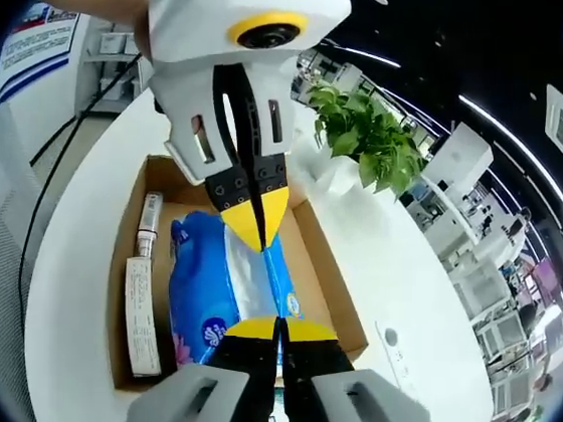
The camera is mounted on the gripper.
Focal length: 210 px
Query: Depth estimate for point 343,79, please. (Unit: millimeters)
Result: 5247 mm
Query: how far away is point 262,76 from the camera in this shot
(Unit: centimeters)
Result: 10.0 cm
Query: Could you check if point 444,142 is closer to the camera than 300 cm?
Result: No
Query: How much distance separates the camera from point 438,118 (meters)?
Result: 4.234 m
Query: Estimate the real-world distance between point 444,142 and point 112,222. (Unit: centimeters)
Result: 613.4 cm
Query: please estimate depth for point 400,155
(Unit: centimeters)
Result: 46.6 cm
